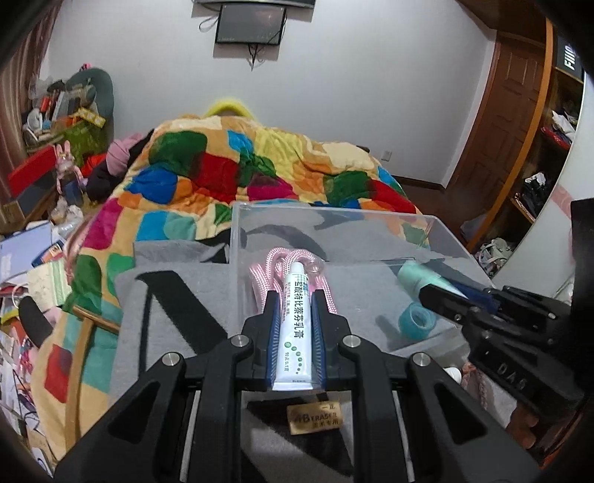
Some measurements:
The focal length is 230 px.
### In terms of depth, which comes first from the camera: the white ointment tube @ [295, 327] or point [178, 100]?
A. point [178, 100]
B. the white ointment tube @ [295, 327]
B

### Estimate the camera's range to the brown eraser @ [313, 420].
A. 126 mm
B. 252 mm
A

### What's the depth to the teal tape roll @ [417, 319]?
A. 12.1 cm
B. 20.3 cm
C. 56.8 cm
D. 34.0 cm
B

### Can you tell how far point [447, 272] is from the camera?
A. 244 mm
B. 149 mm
A

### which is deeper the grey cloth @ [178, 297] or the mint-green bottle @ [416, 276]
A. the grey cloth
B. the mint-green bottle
A

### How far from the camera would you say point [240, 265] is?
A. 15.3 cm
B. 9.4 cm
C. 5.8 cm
A

